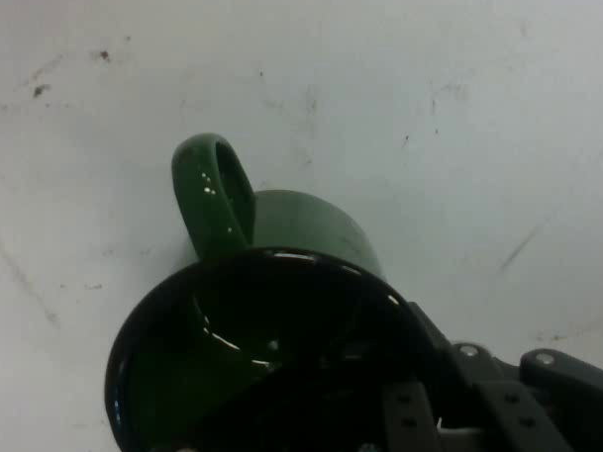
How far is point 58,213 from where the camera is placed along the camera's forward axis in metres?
0.27

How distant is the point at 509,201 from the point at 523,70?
50mm

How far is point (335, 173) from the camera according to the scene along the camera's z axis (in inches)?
9.63

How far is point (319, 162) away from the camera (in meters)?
0.24

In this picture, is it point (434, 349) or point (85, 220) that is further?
point (85, 220)

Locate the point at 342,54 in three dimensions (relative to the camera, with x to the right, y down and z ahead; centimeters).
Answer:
(1.6, -6.8, 23.9)

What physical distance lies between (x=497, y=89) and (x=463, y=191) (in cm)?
4.1

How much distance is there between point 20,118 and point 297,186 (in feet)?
0.42

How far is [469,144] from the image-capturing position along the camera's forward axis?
23.4cm

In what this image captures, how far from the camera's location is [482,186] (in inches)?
9.25

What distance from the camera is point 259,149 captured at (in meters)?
0.25

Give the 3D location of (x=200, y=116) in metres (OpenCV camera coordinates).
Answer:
(-0.042, -0.046, 0.252)

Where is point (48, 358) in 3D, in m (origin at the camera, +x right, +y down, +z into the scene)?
(-0.116, 0.061, 0.277)

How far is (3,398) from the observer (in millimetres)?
283

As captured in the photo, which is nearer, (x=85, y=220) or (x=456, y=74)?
(x=456, y=74)

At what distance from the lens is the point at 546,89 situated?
8.94 inches

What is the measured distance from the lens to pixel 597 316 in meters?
0.23

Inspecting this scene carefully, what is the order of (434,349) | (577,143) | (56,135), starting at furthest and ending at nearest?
(56,135), (577,143), (434,349)

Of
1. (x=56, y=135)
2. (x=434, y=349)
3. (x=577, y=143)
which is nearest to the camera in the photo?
(x=434, y=349)

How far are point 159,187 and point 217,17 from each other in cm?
7.5

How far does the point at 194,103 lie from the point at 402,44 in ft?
0.29

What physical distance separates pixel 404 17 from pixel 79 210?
0.524ft

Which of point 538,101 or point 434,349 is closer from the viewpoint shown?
point 434,349
